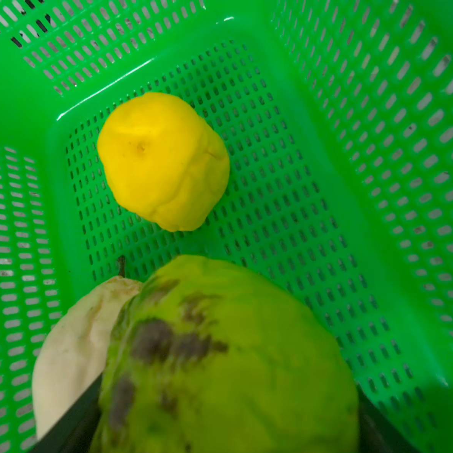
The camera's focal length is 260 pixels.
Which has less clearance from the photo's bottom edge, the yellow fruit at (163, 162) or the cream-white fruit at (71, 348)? the cream-white fruit
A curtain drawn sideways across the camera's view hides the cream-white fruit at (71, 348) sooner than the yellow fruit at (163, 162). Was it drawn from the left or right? left
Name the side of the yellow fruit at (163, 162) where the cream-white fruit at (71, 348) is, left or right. left
